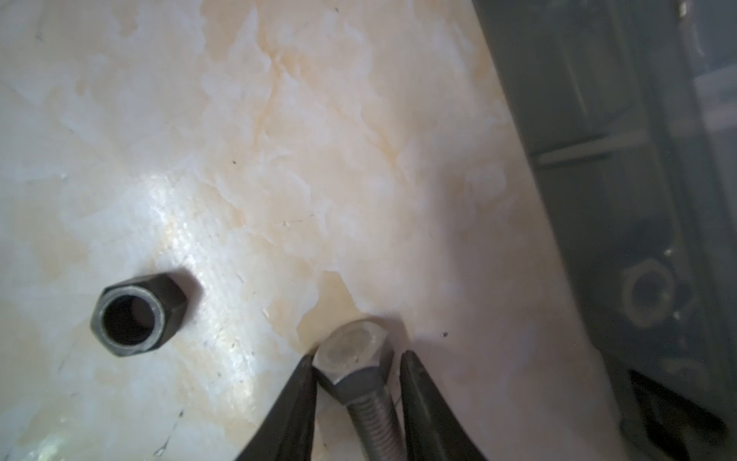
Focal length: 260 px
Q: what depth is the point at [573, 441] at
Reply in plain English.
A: Along the camera's viewing axis, the point at [573, 441] is 11.3 centimetres out.
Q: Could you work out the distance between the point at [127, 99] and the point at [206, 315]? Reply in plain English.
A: The distance of the point at [127, 99] from the point at [206, 315] is about 7.4 centimetres.
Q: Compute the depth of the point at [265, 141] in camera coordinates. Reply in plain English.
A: From the lens, the point at [265, 141] is about 9.2 centimetres away.
